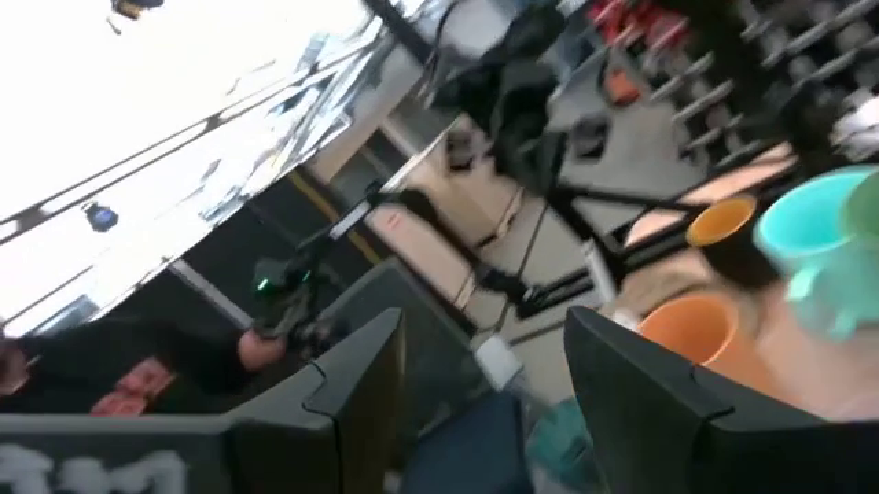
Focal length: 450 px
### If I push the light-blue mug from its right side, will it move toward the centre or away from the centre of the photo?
toward the centre

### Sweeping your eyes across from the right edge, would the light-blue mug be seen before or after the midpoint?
before

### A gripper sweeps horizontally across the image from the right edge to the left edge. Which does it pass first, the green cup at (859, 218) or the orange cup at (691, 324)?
the green cup

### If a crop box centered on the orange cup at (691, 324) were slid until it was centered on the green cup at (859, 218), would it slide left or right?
right

